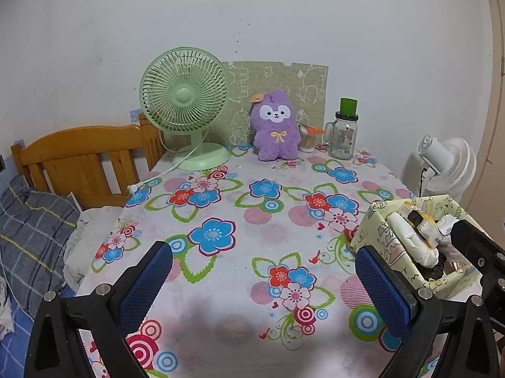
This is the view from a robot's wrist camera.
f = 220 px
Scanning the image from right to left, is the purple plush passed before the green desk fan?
yes
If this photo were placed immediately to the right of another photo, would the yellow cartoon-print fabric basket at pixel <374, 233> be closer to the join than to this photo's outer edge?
no
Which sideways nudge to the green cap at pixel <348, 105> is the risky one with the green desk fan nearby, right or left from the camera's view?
left
